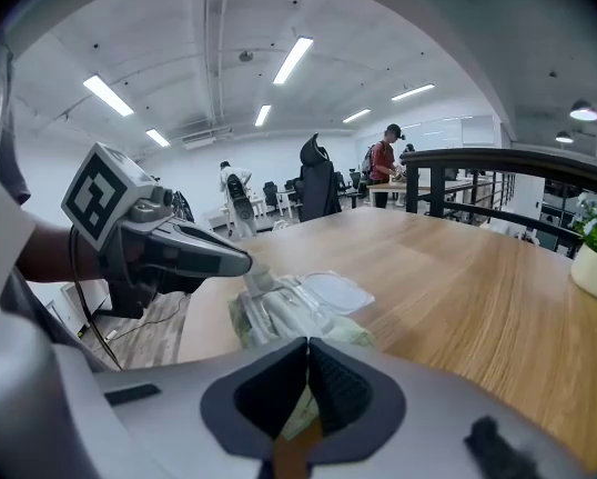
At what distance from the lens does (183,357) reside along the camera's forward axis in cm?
17.7

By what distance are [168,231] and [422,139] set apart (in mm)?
5875

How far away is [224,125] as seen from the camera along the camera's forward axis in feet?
14.468

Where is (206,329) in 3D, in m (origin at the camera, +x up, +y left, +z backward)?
(-0.139, 0.148, -0.228)

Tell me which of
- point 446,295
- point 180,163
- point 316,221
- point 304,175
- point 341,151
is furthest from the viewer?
point 341,151

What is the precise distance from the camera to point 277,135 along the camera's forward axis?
510.0 centimetres

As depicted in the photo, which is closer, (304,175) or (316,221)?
(316,221)

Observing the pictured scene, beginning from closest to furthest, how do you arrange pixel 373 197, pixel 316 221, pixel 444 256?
pixel 444 256, pixel 316 221, pixel 373 197

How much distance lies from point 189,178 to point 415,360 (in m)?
6.139

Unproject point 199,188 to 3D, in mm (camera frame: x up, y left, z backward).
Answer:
(1638, 3106, -4840)

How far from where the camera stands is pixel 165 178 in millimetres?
4483

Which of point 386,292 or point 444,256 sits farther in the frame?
point 444,256

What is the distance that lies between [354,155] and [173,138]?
19.273 ft

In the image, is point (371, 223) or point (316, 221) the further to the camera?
point (316, 221)

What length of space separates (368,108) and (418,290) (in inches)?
233.58

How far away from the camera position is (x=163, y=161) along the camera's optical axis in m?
4.343

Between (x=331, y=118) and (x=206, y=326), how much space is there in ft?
21.677

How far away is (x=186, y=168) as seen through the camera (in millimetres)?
4617

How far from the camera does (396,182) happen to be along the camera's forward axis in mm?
1899

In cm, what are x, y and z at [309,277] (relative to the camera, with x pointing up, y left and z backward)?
(-5.2, -1.4, -22.5)

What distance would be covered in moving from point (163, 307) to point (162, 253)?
2.345 m

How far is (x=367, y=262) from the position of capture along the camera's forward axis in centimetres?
32.9

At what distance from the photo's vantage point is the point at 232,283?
1.156 feet
